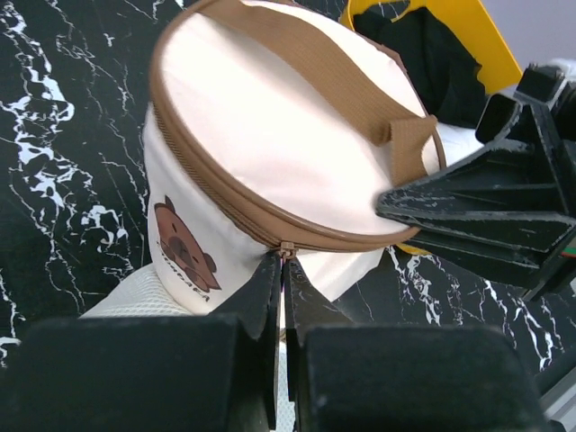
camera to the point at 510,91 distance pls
about 0.250 m

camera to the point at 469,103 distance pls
about 0.381 m

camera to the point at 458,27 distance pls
about 0.441 m

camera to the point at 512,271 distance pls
about 0.173 m

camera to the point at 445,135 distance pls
about 0.371 m

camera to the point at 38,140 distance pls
about 0.334 m

